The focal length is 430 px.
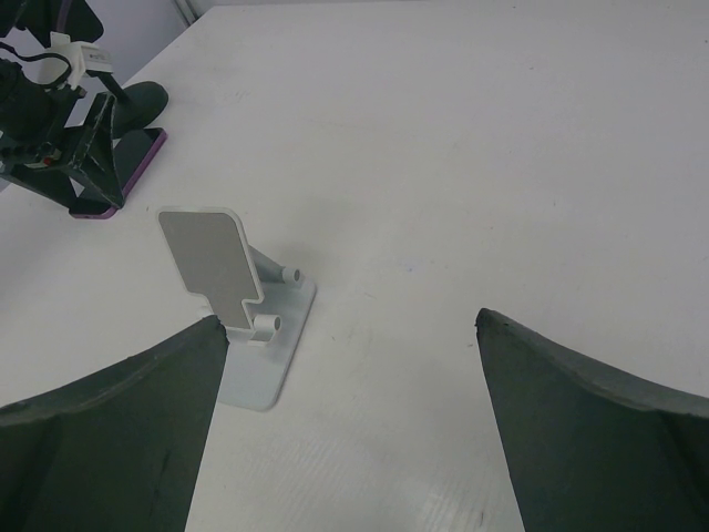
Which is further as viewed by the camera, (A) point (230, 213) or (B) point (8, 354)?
(B) point (8, 354)

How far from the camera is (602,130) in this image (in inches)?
14.41

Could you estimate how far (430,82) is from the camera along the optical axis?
1.545ft

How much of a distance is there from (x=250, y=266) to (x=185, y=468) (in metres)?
0.160

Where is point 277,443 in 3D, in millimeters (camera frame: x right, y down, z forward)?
(-52, 114, 287)

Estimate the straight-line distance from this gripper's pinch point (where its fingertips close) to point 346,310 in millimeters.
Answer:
183

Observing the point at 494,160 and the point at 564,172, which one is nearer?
the point at 564,172

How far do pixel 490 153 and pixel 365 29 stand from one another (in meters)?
0.316

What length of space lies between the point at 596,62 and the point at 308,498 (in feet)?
1.505

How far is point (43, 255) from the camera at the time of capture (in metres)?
0.483

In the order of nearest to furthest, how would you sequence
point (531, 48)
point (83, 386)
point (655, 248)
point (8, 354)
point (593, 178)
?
point (83, 386), point (655, 248), point (593, 178), point (8, 354), point (531, 48)

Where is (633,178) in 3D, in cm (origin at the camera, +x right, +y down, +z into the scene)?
(21.4, -7.2, 33.0)

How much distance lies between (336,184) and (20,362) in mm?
337

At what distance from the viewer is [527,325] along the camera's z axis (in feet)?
0.941

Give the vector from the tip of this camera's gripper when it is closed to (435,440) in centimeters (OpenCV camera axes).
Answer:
(5.0, 8.5, 11.2)

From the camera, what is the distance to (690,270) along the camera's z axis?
278mm

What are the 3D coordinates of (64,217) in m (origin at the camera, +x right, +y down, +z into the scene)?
(-0.350, -0.065, 0.515)

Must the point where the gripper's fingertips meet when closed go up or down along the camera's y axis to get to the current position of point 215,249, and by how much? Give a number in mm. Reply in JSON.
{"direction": "up", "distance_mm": 31}

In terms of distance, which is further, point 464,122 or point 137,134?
point 137,134

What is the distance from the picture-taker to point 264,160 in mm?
470

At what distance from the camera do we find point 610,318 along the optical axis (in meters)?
0.274

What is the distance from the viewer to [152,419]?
0.096 m

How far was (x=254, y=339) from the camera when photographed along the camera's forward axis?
302 mm

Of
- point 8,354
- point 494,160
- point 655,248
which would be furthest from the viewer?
point 8,354

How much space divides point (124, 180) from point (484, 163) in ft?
1.336

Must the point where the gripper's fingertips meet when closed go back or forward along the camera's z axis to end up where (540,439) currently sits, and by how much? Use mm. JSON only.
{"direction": "back", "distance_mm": 49}

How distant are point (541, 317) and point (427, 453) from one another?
0.116 meters
